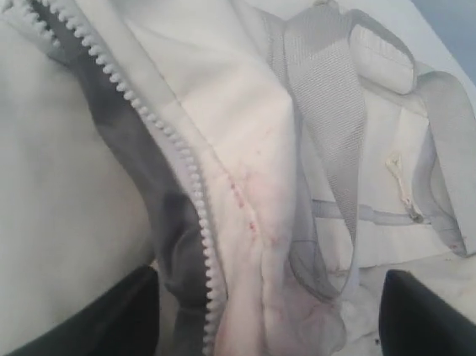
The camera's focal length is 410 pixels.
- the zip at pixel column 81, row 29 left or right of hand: left
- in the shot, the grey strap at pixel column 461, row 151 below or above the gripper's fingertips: above
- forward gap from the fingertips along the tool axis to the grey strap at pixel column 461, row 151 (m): 0.253
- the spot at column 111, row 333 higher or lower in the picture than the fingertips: lower
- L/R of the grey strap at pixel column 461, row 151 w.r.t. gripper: right
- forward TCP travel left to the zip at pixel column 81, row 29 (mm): 49
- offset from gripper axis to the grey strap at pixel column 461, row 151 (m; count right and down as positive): (0.167, 0.030)
